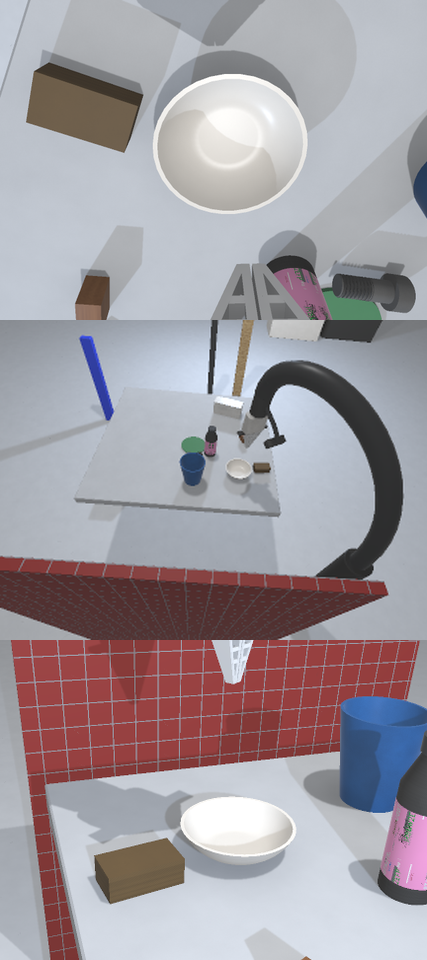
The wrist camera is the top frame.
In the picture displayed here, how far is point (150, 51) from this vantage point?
9.29 inches

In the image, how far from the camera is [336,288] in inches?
12.34

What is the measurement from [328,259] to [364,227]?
0.04 metres

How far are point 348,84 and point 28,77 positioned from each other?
212 millimetres

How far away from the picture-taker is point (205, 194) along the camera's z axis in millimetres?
266

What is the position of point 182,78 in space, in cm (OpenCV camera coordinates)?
(-2.0, -5.4, 24.4)

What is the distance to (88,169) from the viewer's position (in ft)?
0.90

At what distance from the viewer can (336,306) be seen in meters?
0.34

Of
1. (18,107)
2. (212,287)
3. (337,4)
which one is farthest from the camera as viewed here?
(212,287)

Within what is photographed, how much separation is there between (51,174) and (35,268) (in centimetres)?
9.8

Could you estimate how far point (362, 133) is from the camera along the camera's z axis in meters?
0.27

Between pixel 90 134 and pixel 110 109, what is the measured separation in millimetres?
22

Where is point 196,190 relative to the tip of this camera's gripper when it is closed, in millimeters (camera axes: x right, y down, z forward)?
(-25, -16, 141)

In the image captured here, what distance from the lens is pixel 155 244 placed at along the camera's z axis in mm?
308

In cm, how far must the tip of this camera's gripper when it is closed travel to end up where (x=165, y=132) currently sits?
13.7

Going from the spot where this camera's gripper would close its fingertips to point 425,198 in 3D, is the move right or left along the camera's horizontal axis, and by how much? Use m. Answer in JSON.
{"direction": "right", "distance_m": 0.141}

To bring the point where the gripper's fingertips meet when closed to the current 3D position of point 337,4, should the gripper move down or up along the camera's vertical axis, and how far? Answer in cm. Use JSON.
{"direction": "up", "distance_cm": 13.4}

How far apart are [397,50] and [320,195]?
0.12 m

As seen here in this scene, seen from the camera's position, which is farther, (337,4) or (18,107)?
(18,107)

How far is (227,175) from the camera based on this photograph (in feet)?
0.89

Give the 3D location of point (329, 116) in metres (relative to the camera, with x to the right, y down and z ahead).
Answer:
(0.082, -0.031, 0.259)

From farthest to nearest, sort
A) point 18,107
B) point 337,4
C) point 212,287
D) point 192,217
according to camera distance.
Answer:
point 212,287 > point 192,217 > point 18,107 > point 337,4

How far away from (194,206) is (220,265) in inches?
3.40

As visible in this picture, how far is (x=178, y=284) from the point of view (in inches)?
12.97

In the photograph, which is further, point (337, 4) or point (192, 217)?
point (192, 217)

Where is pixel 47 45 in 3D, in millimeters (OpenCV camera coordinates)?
(-105, -72, 233)
